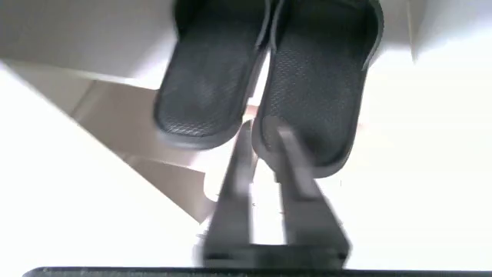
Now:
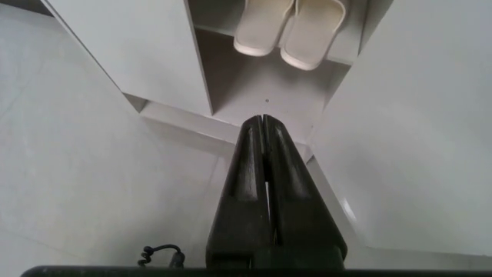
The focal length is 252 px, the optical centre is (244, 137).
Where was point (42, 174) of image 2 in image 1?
out of view
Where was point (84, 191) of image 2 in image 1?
out of view
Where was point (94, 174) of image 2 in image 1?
out of view
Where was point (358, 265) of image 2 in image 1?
out of view
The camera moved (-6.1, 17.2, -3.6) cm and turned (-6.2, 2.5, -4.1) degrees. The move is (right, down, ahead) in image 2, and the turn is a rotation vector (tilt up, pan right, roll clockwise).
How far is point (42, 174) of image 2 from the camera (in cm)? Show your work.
Same point in image 1: out of view, so can't triangulate
Depth by eye ≈ 76.9 cm
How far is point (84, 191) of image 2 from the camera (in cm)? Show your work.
Same point in image 1: out of view, so can't triangulate
Depth by eye ≈ 74.3 cm
